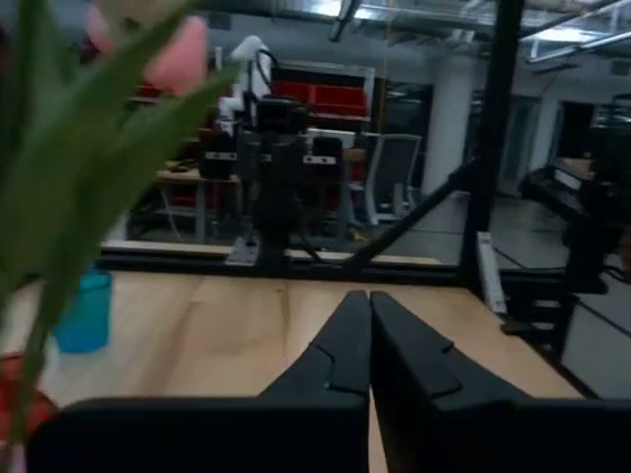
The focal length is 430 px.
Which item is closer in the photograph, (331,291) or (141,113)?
(141,113)

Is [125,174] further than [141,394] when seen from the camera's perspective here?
No

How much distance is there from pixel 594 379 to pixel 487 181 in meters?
1.923

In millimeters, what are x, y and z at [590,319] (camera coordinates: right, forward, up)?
(1894, 2813, -574)

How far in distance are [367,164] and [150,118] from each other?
3107mm

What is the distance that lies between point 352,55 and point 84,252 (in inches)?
211.17

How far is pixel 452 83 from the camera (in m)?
5.017

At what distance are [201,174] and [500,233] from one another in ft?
15.479

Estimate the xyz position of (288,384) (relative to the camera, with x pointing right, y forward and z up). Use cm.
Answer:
(-0.4, 6.2, -2.2)

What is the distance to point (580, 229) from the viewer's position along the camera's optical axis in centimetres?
79.6

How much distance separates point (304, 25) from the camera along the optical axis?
194.23 inches

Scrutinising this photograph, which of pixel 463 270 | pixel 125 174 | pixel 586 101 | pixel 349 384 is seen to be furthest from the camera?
pixel 586 101

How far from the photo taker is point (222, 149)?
1.893ft

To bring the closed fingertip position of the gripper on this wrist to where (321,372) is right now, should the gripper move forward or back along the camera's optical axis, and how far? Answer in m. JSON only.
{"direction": "back", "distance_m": 0.044}

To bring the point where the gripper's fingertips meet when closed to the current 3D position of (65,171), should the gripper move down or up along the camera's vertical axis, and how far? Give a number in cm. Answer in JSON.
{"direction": "up", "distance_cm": 3.7}

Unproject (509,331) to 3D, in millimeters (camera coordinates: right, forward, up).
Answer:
(283, 604, -139)

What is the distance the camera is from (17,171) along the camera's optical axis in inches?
4.13

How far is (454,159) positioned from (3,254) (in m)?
5.465

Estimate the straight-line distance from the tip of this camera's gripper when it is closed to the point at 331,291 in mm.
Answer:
620

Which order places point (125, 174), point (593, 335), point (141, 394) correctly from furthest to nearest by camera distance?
point (593, 335), point (141, 394), point (125, 174)

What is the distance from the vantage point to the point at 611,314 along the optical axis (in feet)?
9.631

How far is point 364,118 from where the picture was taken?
4.299m

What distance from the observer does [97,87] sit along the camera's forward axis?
111 millimetres

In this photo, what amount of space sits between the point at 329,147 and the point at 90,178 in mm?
484

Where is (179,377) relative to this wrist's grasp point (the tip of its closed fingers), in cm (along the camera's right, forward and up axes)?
(-15.9, 34.7, -13.0)

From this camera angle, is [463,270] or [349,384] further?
[463,270]

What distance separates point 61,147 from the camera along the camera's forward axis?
4.31 inches
